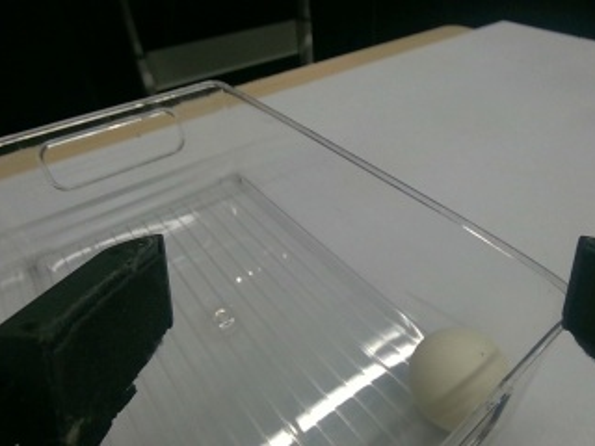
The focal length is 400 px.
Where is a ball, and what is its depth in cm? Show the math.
Pixel: (456, 374)
Edges: (418, 408), (484, 337)
Apparent size = sqrt((484 - 418)^2 + (408 - 337)^2) = 97 px
Real size: about 3.8 cm
Distance = focal length * real size / apparent size = 400 * 3.8 / 97 = 15.7 cm
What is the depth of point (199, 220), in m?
0.281
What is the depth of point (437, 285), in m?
0.195
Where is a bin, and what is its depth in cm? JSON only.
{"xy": [244, 307], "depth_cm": 22.2}
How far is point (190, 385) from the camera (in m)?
0.188
